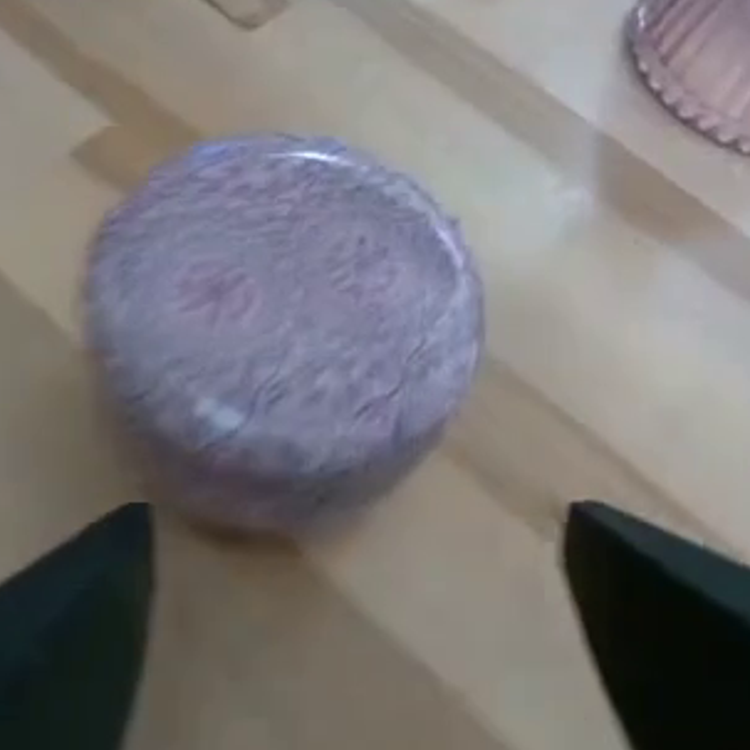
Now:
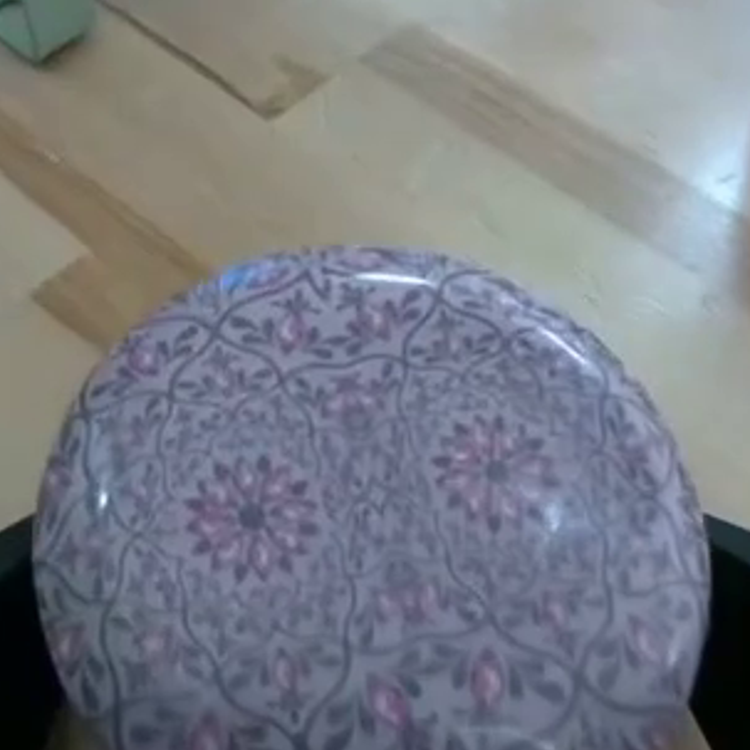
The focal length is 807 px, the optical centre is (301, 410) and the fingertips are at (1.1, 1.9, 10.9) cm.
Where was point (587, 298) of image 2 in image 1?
[477, 179]
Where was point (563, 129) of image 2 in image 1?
[469, 53]
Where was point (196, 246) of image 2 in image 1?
[194, 123]
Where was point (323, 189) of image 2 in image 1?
[288, 87]
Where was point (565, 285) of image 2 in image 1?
[460, 168]
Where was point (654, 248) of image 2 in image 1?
[531, 147]
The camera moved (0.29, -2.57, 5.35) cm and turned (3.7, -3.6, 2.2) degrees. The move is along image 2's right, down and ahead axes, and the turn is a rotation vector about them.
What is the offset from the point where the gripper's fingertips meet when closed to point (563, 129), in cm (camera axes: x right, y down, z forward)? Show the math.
Match in image 1: (469, 53)
Lens distortion: small
Without the rotation = (469, 53) rotated by (-3.7, 3.6, -2.2) degrees = (505, 102)
Parallax in x = 505 − 563 = -58 px
Pixels from centre = 505 − 301 = 204 px
Depth = (focal length × move right − pixels from centre × move ahead) ÷ parallax = (807 × 0.29 − 204 × 5.35) ÷ (-58) = (234.03 − 1091.4) ÷ (-58) = -857.37 ÷ (-58) = 14.8 cm
Right of the camera = (x − centre x) × depth ÷ focal length = (563 − 301) × 14.8 ÷ 807 = 4.8 cm
Down from the camera = (y − centre y) × depth ÷ focal length = (129 − 410) × 14.8 ÷ 807 = -5.2 cm
Offset = (right, down, depth) − fingertips = (4.8, -5.2, 14.8) − (1.1, 1.9, 10.9) = (3.7, -7.1, 3.9) cm
Would the fingertips close on that exact spot? no
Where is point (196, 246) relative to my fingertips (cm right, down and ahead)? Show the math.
Match in image 1: (194, 123)
Lens distortion: small
Without the rotation = (194, 123) rotated by (-3.7, 3.6, -2.2) degrees = (237, 185)
Parallax in y = 185 − 246 = -61 px
Pixels from centre = 185 − 410 = -225 px
Depth = (focal length × move down − pixels from centre × move ahead) ÷ parallax = (807 × (-2.57) − (-225) × 5.35) ÷ (-61) = (-2073.99 − (-1203.75)) ÷ (-61) = -870.24 ÷ (-61) = 14.3 cm
Right of the camera = (x − centre x) × depth ÷ focal length = (196 − 301) × 14.3 ÷ 807 = -1.9 cm
Down from the camera = (y − centre y) × depth ÷ focal length = (246 − 410) × 14.3 ÷ 807 = -2.9 cm
Offset = (right, down, depth) − fingertips = (-1.9, -2.9, 14.3) − (1.1, 1.9, 10.9) = (-3.0, -4.8, 3.4) cm
Would the fingertips close on that exact spot? no
